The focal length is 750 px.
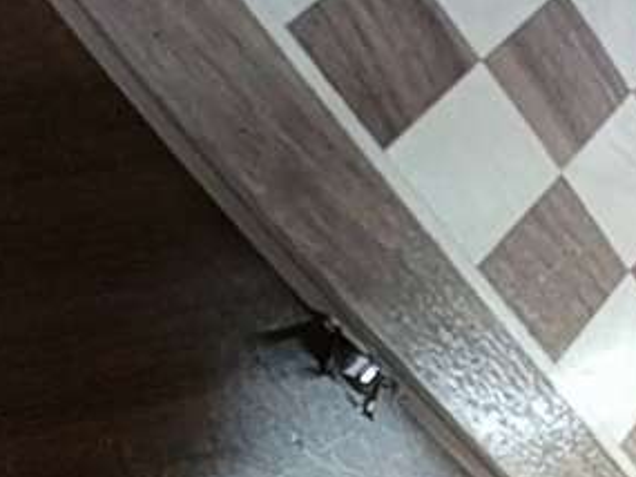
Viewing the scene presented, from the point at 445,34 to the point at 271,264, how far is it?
6.0cm

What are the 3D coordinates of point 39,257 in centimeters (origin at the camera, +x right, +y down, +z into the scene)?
(-5.6, 0.4, 14.4)

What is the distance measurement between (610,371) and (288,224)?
85 mm

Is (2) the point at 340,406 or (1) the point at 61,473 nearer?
(1) the point at 61,473

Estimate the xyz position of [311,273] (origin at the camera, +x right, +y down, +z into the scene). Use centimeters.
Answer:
(-0.1, 0.6, 14.0)

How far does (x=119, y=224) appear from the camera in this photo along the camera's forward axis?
0.15 metres

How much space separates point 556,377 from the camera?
15.8 centimetres

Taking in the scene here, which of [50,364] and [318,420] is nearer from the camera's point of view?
[50,364]

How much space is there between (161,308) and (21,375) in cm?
3.3

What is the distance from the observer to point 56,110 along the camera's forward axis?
144 millimetres

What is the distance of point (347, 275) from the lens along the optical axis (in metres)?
0.14

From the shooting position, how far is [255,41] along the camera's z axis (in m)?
0.13

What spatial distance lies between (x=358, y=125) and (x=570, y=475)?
9.3 cm

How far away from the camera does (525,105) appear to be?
0.502 feet

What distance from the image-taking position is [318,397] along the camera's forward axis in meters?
0.17

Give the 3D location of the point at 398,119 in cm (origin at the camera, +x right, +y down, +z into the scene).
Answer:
(1.5, -2.3, 14.3)

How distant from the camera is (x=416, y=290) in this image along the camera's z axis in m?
0.15

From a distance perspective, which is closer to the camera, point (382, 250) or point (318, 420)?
point (382, 250)

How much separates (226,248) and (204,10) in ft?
0.17

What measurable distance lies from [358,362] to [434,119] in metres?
0.05

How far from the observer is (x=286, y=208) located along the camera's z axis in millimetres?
137
